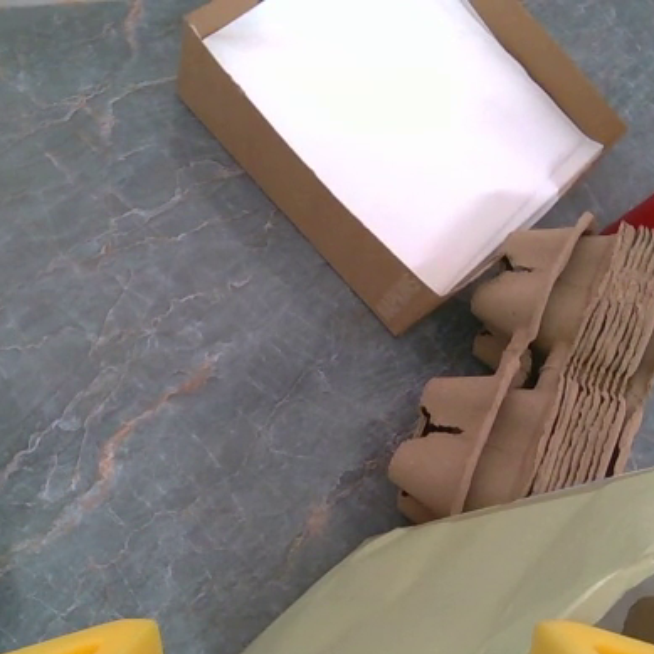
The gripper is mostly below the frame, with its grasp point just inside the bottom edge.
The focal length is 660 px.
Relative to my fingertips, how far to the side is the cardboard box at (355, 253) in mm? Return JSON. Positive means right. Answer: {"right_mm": 6}
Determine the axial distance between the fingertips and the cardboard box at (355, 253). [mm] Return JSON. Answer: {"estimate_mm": 305}
